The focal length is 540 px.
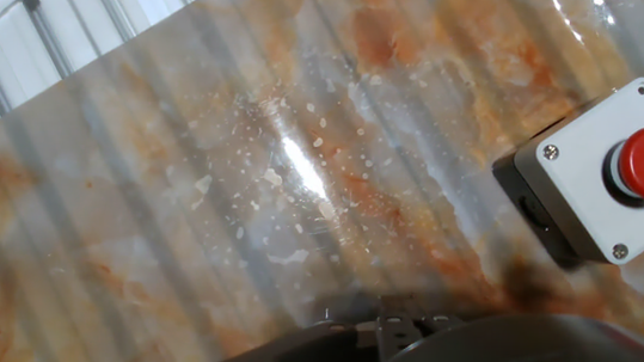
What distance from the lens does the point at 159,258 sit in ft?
1.081

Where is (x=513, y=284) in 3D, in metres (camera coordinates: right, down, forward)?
(0.117, 0.063, 0.334)

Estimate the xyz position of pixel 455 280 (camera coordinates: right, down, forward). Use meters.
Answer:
(0.082, 0.061, 0.333)

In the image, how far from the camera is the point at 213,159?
13.23 inches

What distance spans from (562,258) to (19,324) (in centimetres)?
33.1

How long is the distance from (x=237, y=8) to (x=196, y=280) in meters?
0.173

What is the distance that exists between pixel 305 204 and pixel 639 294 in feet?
0.692

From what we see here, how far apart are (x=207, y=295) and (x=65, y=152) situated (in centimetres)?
12.6

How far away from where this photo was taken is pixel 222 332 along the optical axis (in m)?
0.326

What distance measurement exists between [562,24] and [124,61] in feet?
0.914

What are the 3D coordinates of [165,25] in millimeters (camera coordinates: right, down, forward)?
(-100, -99, 344)

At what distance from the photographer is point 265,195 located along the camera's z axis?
13.17 inches

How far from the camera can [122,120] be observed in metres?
0.337

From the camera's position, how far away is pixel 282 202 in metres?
0.334

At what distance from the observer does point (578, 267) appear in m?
0.336

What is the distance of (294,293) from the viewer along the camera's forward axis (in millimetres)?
329

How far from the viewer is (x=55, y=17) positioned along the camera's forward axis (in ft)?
1.131

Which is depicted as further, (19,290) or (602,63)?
(602,63)

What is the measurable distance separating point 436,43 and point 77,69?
22.9cm
